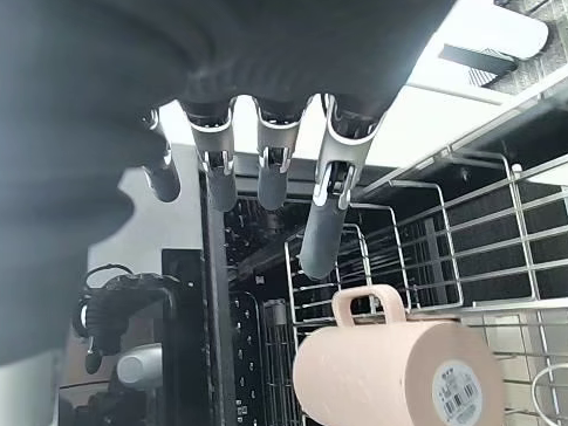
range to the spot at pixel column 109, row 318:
23 cm.
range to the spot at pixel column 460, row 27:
65 cm.
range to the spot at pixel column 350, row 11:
6 cm.
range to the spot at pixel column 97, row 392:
21 cm.
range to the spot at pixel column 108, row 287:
23 cm.
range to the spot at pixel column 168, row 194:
15 cm.
